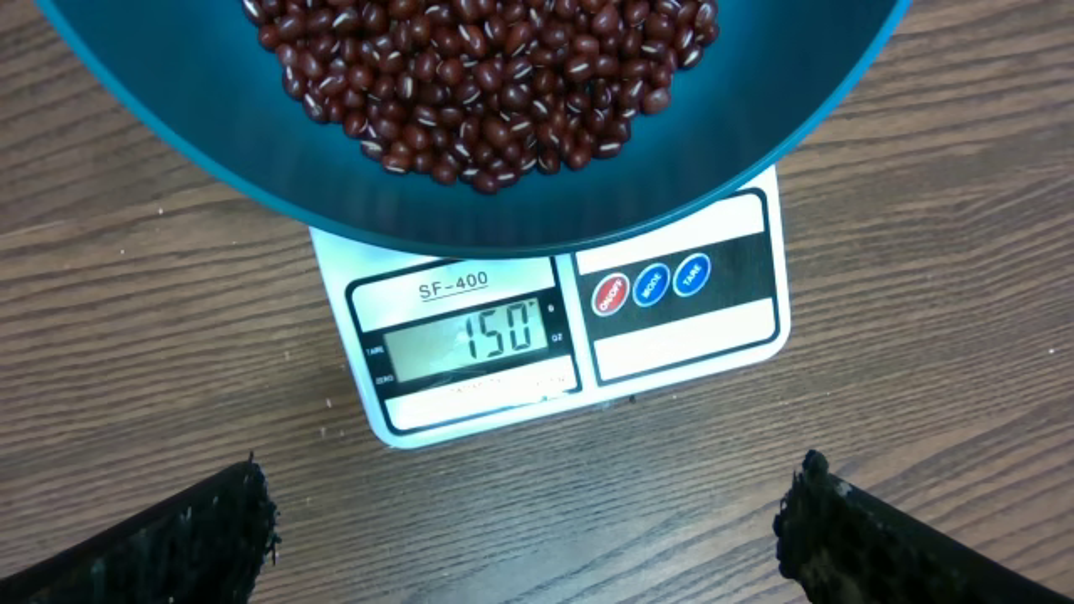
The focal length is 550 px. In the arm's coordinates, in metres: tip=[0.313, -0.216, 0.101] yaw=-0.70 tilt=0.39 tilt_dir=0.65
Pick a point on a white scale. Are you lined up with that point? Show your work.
White scale: pixel (494, 343)
Going straight down, the gripper lands at: (512, 379)
Gap right in the picture ≈ -0.006 m
Gap up in the picture ≈ 0.013 m
Picture right, in the arm's axes = (cos(yaw), sin(yaw)) = (cos(-0.70), sin(-0.70)) = (0.765, -0.644)
Picture up, in the arm's axes = (-sin(yaw), cos(yaw)) = (0.644, 0.765)
Move = gap right · picture right + gap up · picture up = -0.006 · (0.765, -0.644) + 0.013 · (0.644, 0.765) = (0.004, 0.014) m
New position = tip + move = (0.313, -0.216) + (0.004, 0.014) = (0.317, -0.202) m
Length of the move = √(0.004² + 0.014²) = 0.015 m
Lined up (within 0.02 m)? 0.015 < 0.02, so yes
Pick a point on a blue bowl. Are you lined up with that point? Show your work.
Blue bowl: pixel (173, 51)
Going straight down, the gripper lands at: (512, 379)
Gap right in the picture ≈ -0.072 m
Gap up in the picture ≈ 0.083 m
Picture right, in the arm's axes = (cos(yaw), sin(yaw)) = (cos(-0.70), sin(-0.70)) = (0.765, -0.644)
Picture up, in the arm's axes = (-sin(yaw), cos(yaw)) = (0.644, 0.765)
Move = gap right · picture right + gap up · picture up = -0.072 · (0.765, -0.644) + 0.083 · (0.644, 0.765) = (-0.002, 0.110) m
New position = tip + move = (0.313, -0.216) + (-0.002, 0.110) = (0.311, -0.106) m
Length of the move = √((-0.002)² + 0.110²) = 0.110 m
Lined up (within 0.02 m)? 0.110 ≥ 0.02, so no
